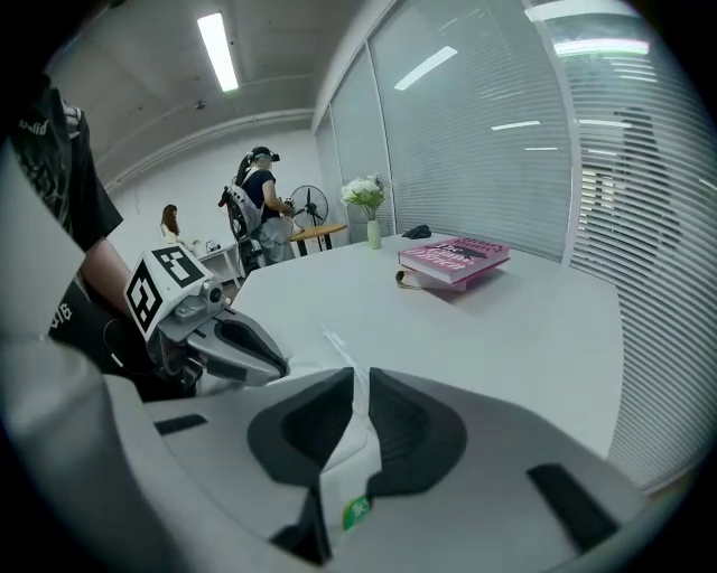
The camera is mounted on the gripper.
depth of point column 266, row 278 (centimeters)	61.7
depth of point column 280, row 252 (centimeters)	132.2
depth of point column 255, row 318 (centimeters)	36.1
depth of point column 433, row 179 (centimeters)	81.6
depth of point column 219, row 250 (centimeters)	272.2
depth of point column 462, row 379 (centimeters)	17.1
